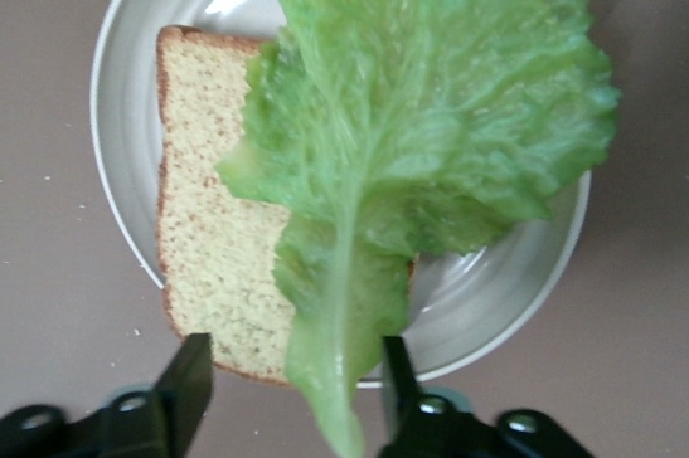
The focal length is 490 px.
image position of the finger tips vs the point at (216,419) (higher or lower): higher
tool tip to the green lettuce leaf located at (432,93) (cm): 10
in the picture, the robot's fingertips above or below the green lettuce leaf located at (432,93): below
